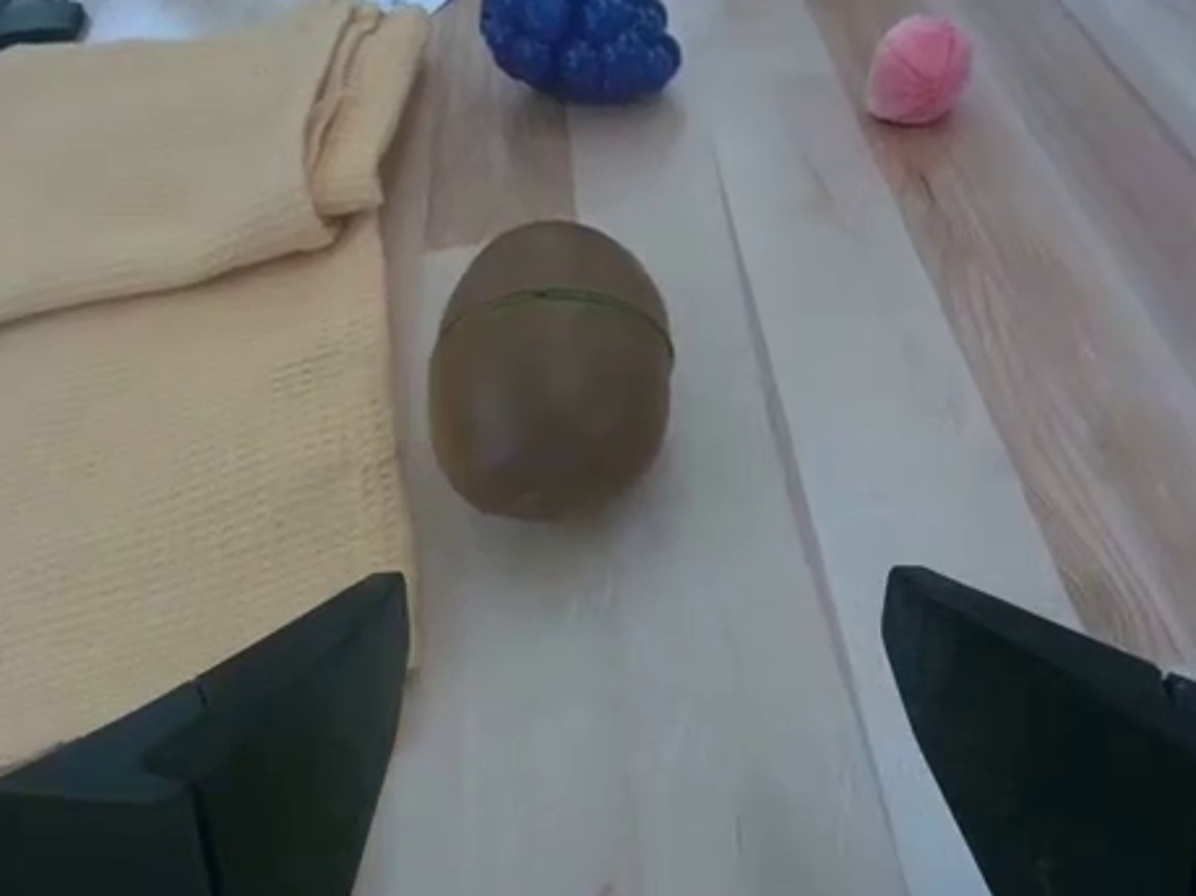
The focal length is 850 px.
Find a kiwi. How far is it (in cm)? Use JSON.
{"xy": [551, 368], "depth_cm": 16.0}
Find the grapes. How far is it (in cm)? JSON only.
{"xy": [579, 35], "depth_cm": 25.3}
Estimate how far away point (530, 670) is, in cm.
16.9
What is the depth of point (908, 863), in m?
0.139
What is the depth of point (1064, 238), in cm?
21.4
